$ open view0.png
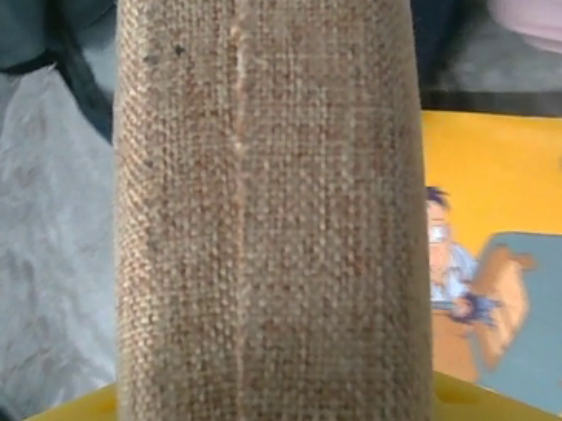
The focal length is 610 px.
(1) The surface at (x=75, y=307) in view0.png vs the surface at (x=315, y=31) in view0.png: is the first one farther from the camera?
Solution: yes
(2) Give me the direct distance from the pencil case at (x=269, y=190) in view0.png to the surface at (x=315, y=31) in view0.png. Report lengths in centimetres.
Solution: ~1.7 centimeters
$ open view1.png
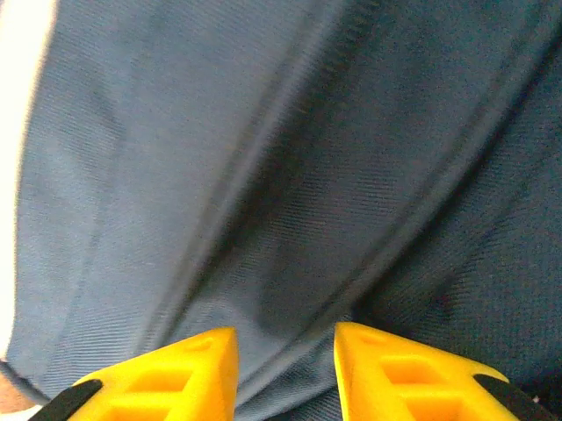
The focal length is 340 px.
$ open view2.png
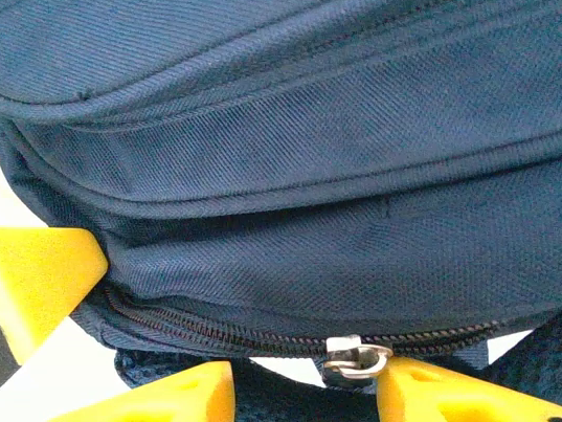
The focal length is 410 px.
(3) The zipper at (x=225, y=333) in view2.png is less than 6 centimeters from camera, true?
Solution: no
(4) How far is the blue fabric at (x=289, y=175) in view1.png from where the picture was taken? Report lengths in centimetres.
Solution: ~8.9 centimeters
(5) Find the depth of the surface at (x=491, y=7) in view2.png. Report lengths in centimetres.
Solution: ~6.5 centimeters
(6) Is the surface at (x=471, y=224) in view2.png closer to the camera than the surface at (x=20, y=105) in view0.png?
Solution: yes
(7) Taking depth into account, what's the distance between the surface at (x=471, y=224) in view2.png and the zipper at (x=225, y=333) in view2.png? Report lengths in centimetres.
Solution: ~6.2 centimeters
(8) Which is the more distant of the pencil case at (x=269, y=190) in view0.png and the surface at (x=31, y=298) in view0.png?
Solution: the surface at (x=31, y=298) in view0.png
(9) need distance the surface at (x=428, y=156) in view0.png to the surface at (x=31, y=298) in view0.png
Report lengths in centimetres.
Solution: ~44.1 centimeters
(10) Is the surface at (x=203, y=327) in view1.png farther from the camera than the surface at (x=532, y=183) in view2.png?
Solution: yes
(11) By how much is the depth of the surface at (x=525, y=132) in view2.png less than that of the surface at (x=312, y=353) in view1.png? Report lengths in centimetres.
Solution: 2.6 centimeters
